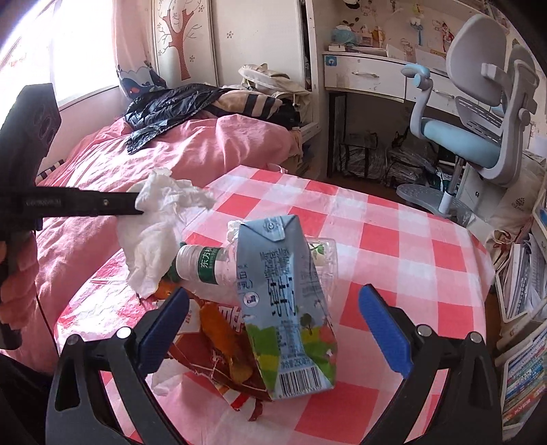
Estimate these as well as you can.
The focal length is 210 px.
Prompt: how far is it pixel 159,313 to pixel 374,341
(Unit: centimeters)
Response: About 18.0 cm

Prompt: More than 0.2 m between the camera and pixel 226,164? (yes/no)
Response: Yes

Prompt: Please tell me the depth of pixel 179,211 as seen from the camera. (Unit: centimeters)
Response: About 14.3 cm

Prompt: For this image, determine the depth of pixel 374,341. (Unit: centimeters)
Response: About 16.1 cm

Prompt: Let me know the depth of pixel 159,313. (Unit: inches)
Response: About 3.2 in

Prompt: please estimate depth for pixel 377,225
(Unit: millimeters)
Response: About 282 mm

